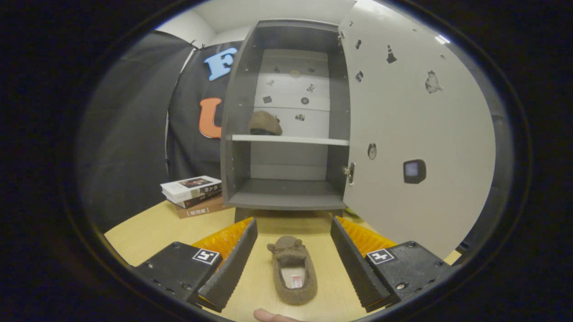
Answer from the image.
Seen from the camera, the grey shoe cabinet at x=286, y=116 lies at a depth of 62.4 centimeters.
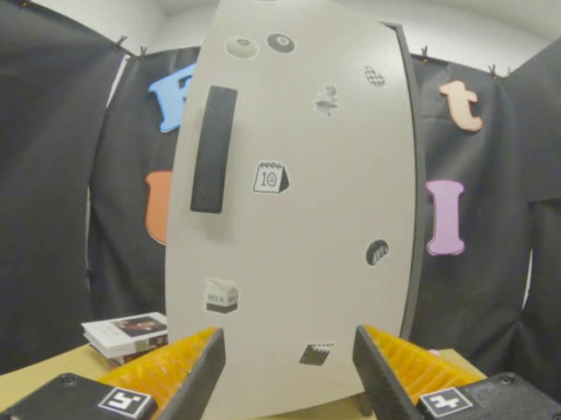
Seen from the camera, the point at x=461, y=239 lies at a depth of 91.4 centimeters.
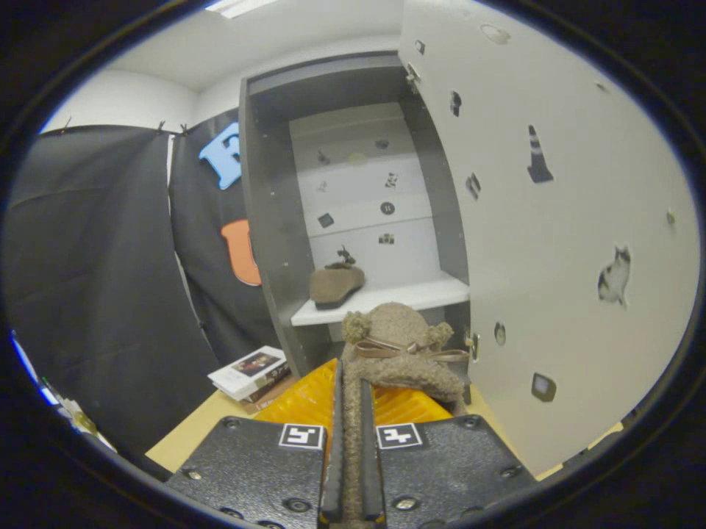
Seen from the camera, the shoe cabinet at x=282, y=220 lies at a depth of 48.5 centimeters.
